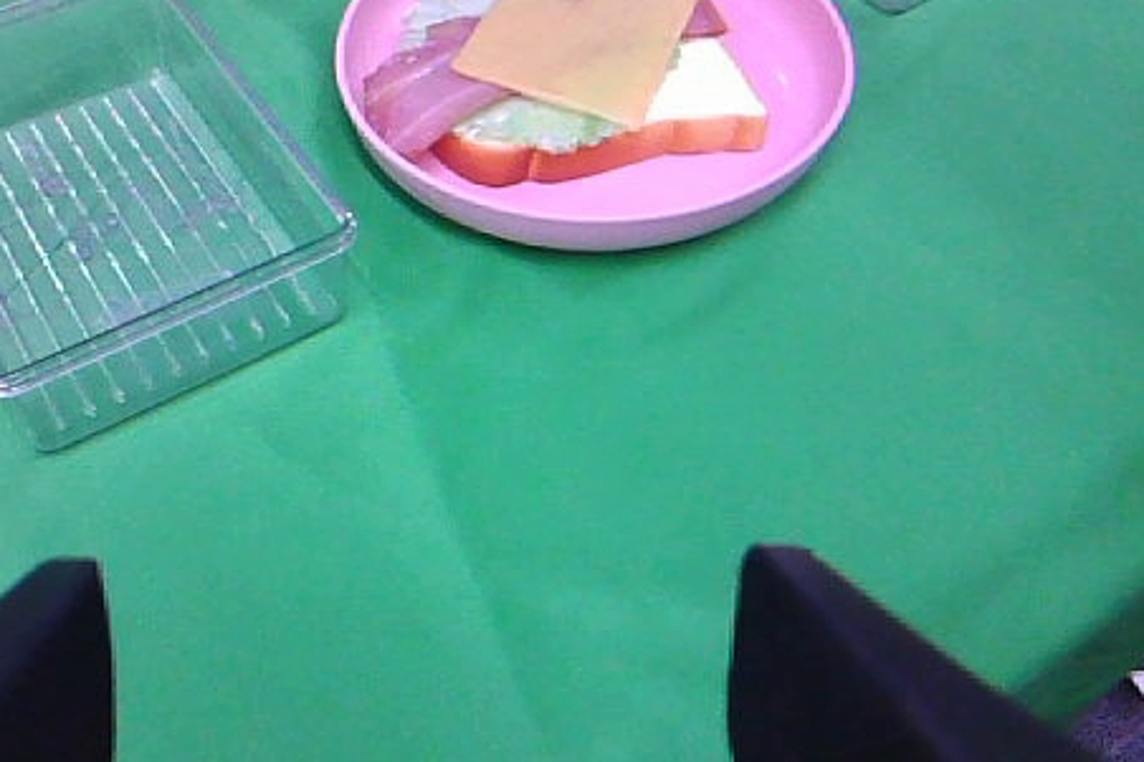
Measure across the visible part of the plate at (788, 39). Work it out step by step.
Physical size ~ 20.7 cm
Edge pixels: (337, 73), (854, 73)
Size in the image = 854 - 337 = 517 px
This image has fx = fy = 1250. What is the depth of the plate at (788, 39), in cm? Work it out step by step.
Distance = focal length * physical size / size in the image = 1250 * 20.7 / 517 = 50.0 cm
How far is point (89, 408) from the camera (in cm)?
42.6
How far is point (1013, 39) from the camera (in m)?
0.556
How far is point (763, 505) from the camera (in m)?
0.407
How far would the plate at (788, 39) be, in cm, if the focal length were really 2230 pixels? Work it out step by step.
Distance = focal length * physical size / size in the image = 2230 * 20.7 / 517 = 89.3 cm
